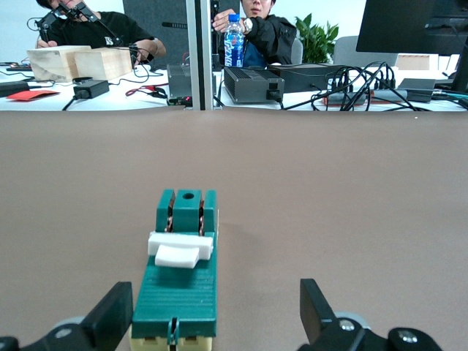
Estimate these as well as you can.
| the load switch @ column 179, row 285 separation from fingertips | 2.2 centimeters. |
